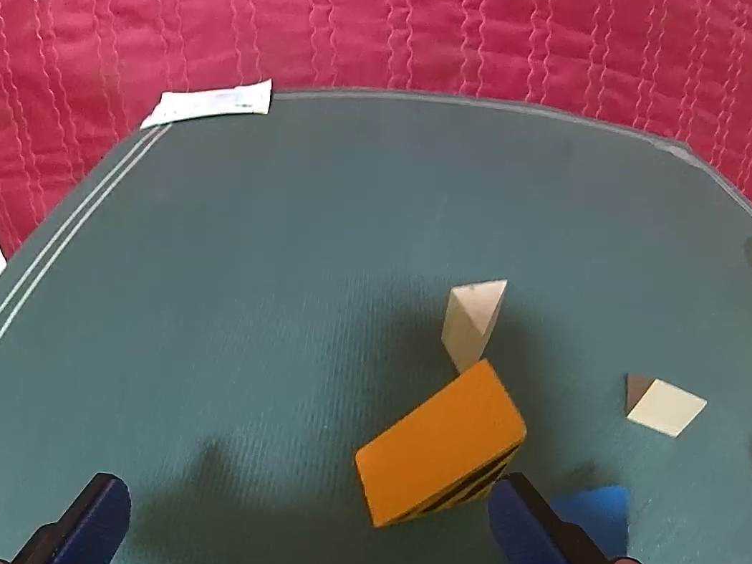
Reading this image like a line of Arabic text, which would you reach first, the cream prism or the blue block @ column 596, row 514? the blue block
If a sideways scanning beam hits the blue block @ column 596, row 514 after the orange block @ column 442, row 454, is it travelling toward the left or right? right
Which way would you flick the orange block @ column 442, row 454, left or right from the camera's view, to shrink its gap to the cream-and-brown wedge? right
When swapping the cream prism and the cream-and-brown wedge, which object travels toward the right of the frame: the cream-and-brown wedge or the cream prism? the cream prism
